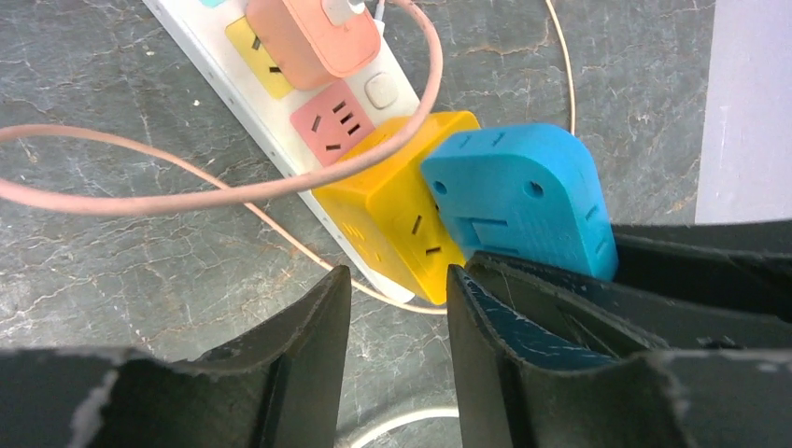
- Wiping the photo from its right edge toward its left edge, which gets reached sooner, the blue plug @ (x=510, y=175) or the yellow adapter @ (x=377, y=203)?
- The blue plug
- To push the blue plug closer to the yellow adapter, which way in the camera image should the gripper shove it, left or right?
- Left
- Rotating the image by a full turn, which half holds the power strip, left or right?
- Left
- Which side edge of the image, right or left, would the power strip reach if pushed sideways along the longest route out?
- Right
